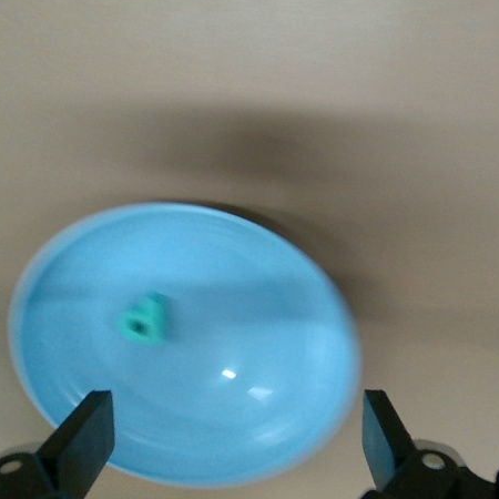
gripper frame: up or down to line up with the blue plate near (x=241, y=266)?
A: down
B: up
B
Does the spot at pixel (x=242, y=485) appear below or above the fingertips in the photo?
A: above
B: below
B
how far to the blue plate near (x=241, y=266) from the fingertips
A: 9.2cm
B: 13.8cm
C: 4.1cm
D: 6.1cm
A
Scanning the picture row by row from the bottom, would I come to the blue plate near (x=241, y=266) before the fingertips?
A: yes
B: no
B
